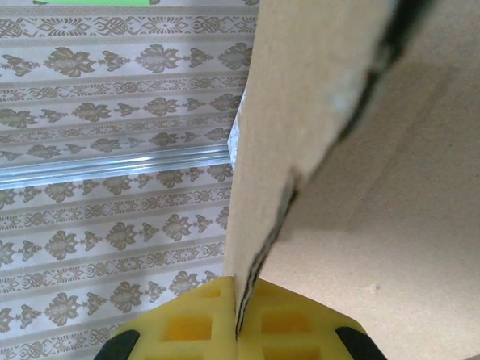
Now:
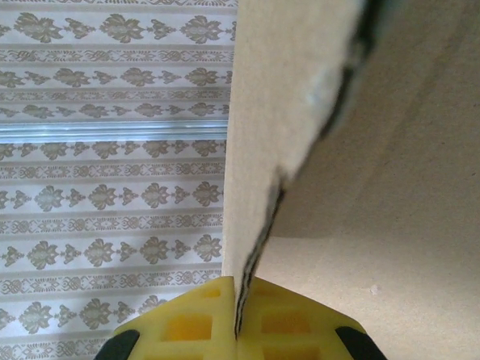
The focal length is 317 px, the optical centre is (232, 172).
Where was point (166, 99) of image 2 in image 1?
[124, 132]
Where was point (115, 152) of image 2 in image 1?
[71, 194]
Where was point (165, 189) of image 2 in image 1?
[131, 227]
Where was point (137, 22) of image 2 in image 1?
[87, 54]
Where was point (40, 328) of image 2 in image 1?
out of view
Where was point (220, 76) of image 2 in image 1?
[180, 104]
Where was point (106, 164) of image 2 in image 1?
[62, 208]
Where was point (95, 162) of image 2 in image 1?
[50, 207]
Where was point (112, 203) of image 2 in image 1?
[73, 251]
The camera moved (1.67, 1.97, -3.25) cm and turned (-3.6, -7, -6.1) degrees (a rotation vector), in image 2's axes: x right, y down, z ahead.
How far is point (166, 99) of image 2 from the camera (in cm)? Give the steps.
Same point in image 1: (124, 132)
Lens distortion: small
Without the rotation = (124, 132) rotated by (3.6, 7, 6.1) degrees = (170, 104)
Disparity in y = 104 - 99 = 5 px, too small to triangulate
Depth ≈ 75.7 cm
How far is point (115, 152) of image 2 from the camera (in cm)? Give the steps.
Same point in image 1: (71, 194)
Lens distortion: small
Without the rotation = (71, 194) rotated by (3.6, 7, 6.1) degrees = (117, 159)
Disparity in y = 159 - 152 = 7 px, too small to triangulate
Depth ≈ 85.7 cm
